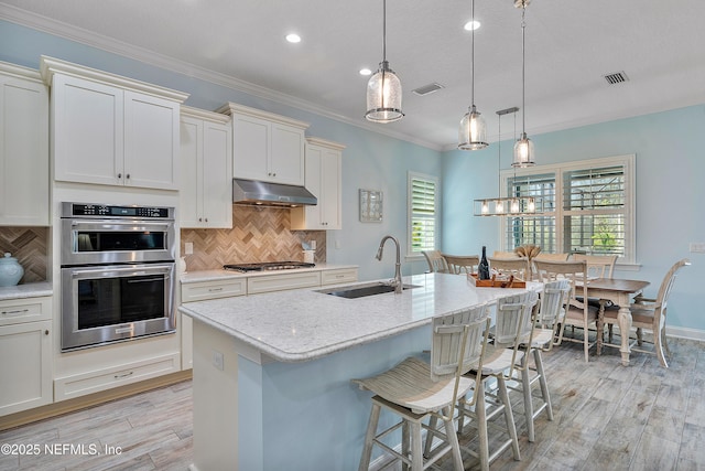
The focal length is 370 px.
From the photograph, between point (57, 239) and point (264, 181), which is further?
point (264, 181)

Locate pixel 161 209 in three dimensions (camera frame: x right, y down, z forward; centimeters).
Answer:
(-161, -22, 309)

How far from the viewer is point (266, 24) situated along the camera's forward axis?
293 centimetres

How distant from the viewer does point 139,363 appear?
2.95 meters

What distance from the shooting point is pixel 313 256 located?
15.1 feet

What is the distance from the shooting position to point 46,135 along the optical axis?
108 inches

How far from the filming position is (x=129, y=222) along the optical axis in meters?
2.91

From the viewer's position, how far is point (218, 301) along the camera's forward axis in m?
2.10

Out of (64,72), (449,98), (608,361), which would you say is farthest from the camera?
(449,98)

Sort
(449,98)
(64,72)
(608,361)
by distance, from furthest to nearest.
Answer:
(449,98) → (608,361) → (64,72)

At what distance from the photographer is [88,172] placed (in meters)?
2.74

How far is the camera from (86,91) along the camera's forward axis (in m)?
2.74

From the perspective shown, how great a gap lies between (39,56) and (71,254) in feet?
5.27

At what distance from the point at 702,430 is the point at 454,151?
5171 millimetres

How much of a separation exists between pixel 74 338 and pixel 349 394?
2177 mm

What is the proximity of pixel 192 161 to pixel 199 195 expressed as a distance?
0.32 m

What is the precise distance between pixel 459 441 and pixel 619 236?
419 centimetres

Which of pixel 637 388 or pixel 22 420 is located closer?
pixel 22 420

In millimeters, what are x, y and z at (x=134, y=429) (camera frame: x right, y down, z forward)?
(-1455, 1296, 2449)

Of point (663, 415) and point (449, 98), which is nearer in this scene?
point (663, 415)

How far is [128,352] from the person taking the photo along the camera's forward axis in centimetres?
291

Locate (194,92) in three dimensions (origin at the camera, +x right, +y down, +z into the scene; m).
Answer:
(-1.61, -1.46, 3.73)

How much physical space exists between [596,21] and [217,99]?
3491 mm
